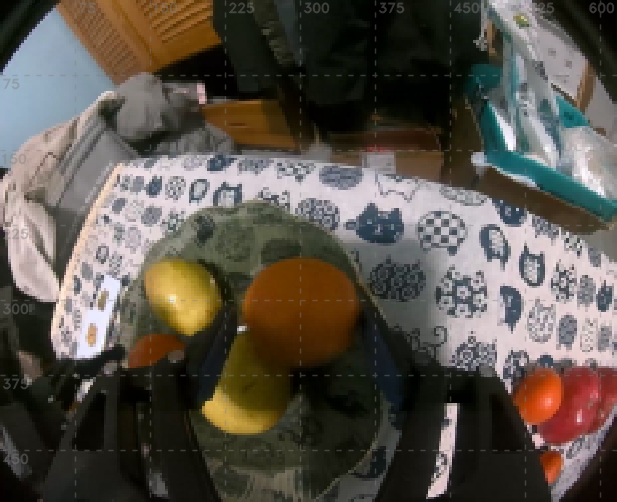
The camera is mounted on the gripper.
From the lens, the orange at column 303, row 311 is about 10.0 centimetres away.
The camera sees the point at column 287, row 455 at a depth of 13.8 centimetres.
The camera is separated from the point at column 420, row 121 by 50.3 centimetres.
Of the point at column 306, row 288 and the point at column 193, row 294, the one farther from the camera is the point at column 193, row 294.
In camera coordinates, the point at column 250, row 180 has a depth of 23.5 centimetres.
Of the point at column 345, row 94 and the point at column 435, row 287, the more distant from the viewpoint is the point at column 345, row 94.
